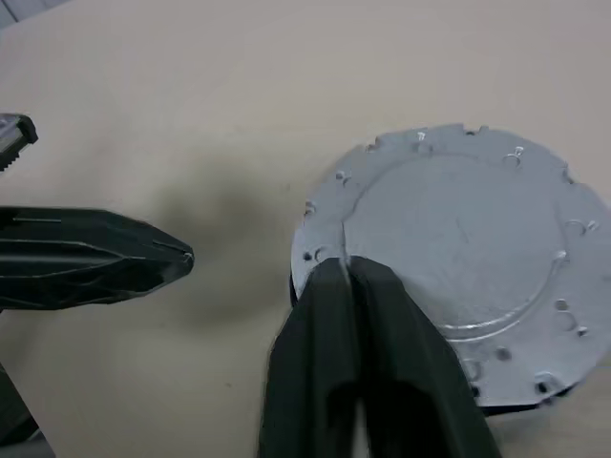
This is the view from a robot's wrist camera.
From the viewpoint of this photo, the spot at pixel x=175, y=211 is 21 cm away.
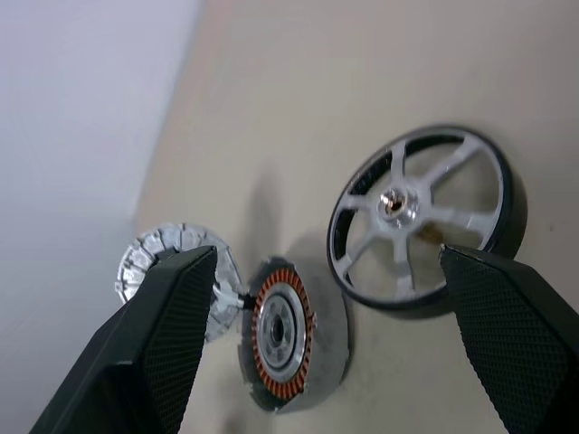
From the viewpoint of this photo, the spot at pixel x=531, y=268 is 8 cm away.
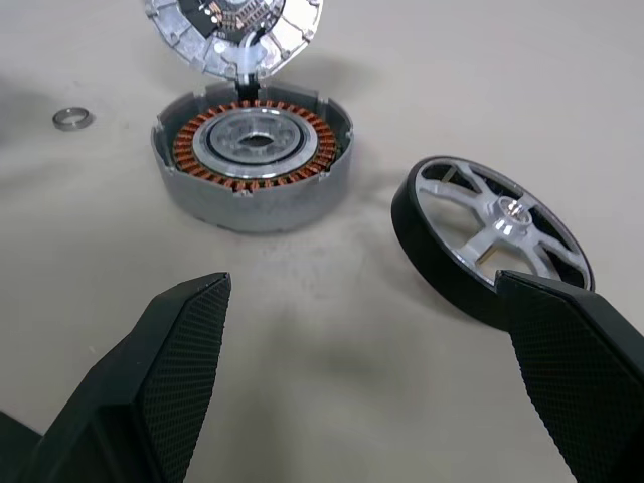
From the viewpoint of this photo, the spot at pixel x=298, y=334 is 15 cm away.
